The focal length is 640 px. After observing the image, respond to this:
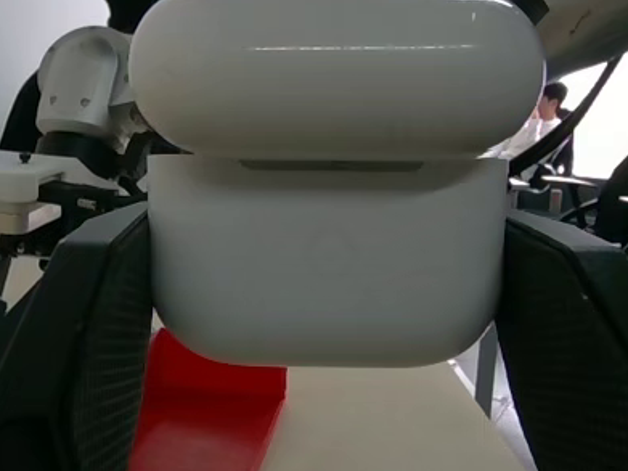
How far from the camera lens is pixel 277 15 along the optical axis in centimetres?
7.5

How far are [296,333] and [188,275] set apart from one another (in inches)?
0.66

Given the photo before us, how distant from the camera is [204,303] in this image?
0.089 m

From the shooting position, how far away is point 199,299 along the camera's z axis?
89mm

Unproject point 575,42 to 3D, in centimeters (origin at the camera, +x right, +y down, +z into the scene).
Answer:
(13.4, -9.9, 32.6)

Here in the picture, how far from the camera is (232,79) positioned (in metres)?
0.074

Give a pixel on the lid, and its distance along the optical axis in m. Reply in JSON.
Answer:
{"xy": [338, 71], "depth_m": 0.074}

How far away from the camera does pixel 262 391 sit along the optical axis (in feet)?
1.318

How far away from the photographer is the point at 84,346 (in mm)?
63

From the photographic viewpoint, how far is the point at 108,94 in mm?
343

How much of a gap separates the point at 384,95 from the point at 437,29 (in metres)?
0.010

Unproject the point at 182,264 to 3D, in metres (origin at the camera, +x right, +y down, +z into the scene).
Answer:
(-0.018, 0.004, 0.088)

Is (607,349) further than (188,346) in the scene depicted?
No

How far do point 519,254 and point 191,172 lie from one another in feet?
0.152

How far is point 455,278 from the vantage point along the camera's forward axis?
87mm
